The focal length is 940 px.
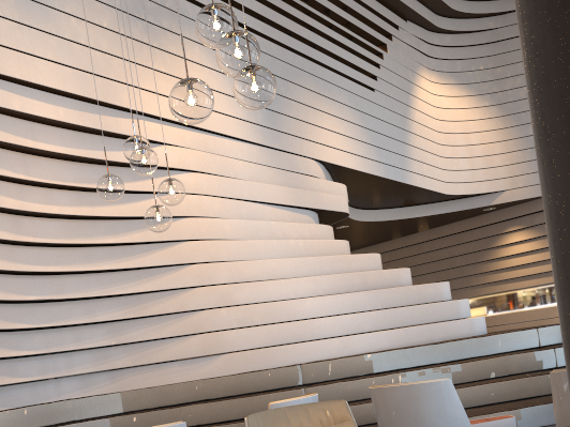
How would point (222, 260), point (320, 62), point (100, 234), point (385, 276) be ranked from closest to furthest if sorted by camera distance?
point (100, 234)
point (222, 260)
point (385, 276)
point (320, 62)

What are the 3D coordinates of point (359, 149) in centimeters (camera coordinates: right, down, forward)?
(82, -70, 1095)

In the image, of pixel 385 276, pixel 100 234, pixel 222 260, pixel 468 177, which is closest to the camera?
pixel 100 234

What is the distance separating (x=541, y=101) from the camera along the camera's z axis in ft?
8.14

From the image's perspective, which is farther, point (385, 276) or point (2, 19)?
point (385, 276)

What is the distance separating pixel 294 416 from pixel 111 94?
302cm

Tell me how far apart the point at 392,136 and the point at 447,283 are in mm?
3735

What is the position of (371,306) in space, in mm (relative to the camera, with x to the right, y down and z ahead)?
(738, 797, 8147)

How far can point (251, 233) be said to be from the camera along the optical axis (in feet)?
26.2

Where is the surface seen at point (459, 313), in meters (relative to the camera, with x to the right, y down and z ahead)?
(1.55, 0.89, 8.55)

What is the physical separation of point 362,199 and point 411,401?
7.97m

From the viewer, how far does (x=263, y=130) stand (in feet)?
28.7

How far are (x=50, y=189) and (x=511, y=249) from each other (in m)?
10.4

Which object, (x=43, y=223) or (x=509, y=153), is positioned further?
(x=509, y=153)

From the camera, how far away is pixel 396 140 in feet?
40.1

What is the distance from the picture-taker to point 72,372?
6.78m

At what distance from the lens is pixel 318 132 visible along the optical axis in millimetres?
9946

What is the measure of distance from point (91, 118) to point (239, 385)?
7.58ft

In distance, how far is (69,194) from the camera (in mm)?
6474

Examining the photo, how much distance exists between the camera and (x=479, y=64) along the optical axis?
48.2 feet

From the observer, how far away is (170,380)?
7.12 metres

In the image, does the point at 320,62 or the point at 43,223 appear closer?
the point at 43,223

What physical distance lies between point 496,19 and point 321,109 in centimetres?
556
